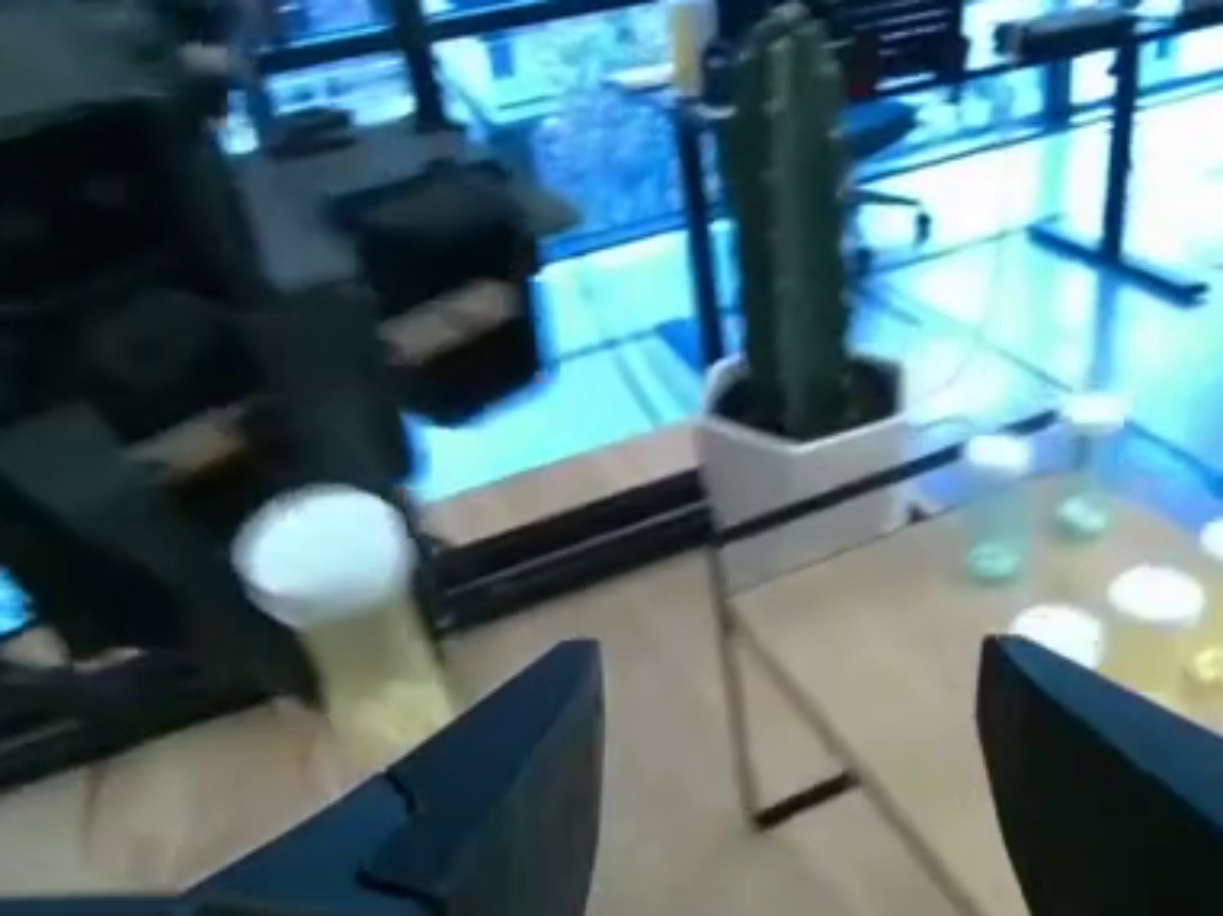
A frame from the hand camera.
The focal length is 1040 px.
Which direction, left or right as seen in the image, should the white cap at (321,549) be nudged to get it farther from the small blue translucent bottle at (997,456)?
Answer:
left
Taking error as where the robot ended minus where it should be, in image x increasing rightward: if it should be at the small blue translucent bottle at (997,456) but ended at the white cap at (321,549), is the error positive or negative?
Answer:
negative
Is it false that the white cap at (321,549) is closer to the camera than the small blue translucent bottle at (997,456)?
Answer:
no
Does the white cap at (321,549) miss out on being the more distant of it and the small blue translucent bottle at (997,456) from the lens?
Answer:
yes
